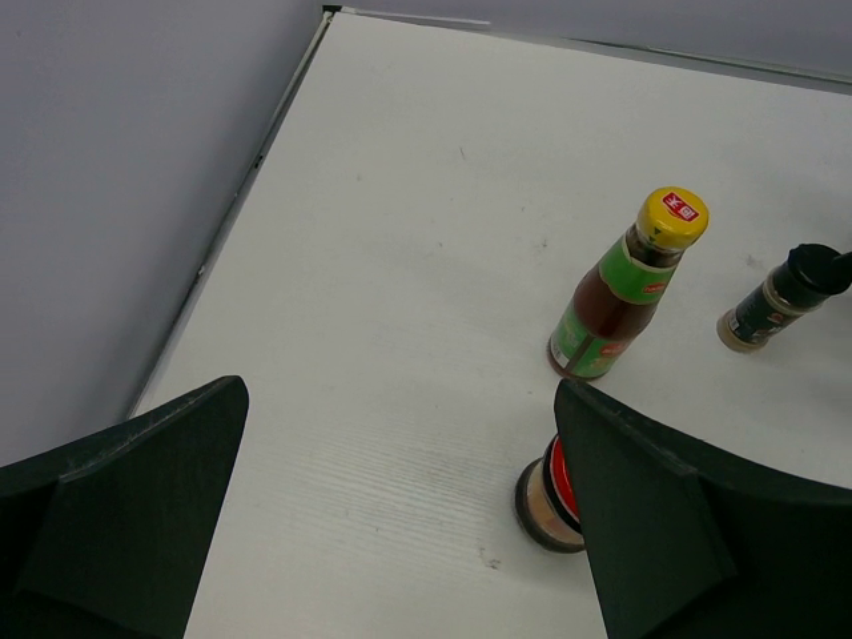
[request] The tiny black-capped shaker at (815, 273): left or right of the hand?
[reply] right
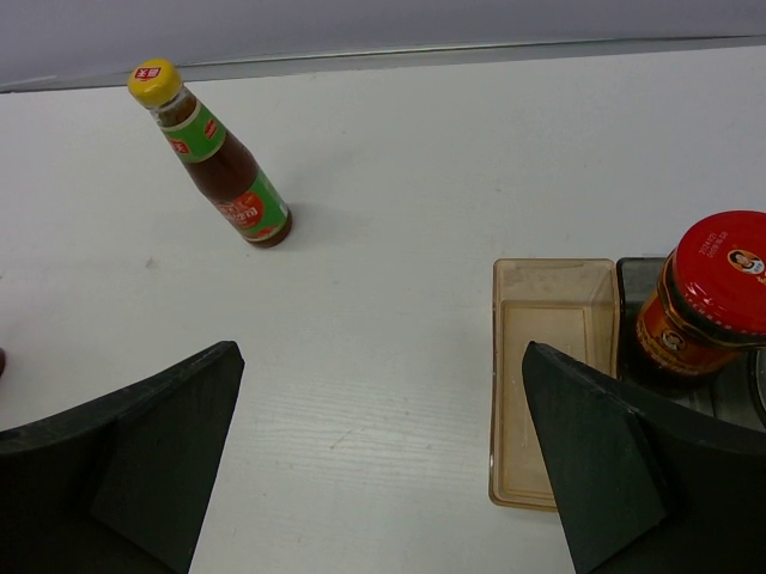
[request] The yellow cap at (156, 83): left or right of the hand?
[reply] left
